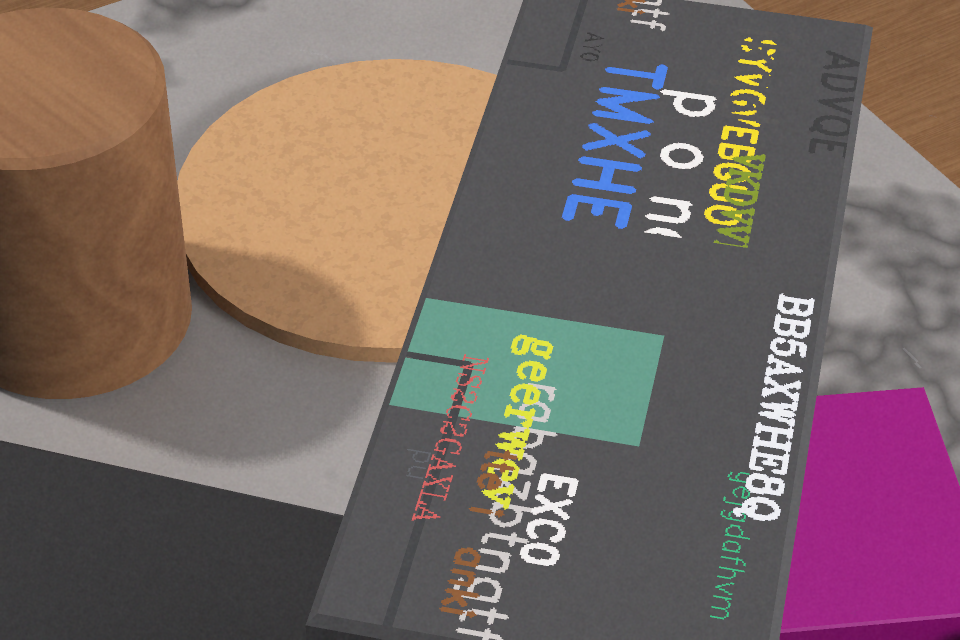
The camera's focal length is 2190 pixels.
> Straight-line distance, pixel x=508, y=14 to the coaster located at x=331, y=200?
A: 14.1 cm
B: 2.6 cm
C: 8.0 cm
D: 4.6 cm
C
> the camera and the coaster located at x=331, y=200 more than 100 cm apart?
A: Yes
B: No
B
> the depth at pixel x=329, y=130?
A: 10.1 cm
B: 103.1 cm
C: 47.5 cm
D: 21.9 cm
C
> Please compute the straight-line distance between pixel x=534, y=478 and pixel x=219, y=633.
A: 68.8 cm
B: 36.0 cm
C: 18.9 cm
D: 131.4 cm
C
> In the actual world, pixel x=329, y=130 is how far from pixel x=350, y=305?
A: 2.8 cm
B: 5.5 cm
B
